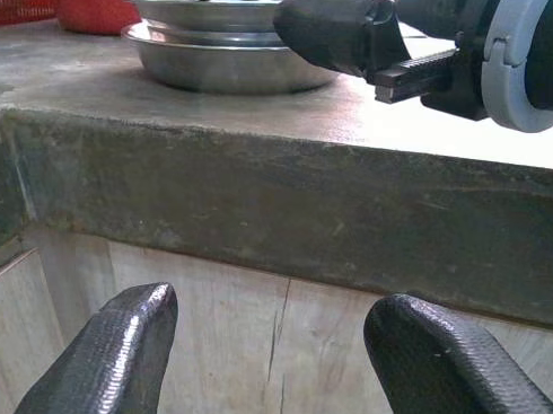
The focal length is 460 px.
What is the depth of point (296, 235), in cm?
24.2
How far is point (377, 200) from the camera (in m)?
0.22
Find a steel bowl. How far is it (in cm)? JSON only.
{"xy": [211, 69], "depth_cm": 27.5}
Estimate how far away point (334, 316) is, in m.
0.29
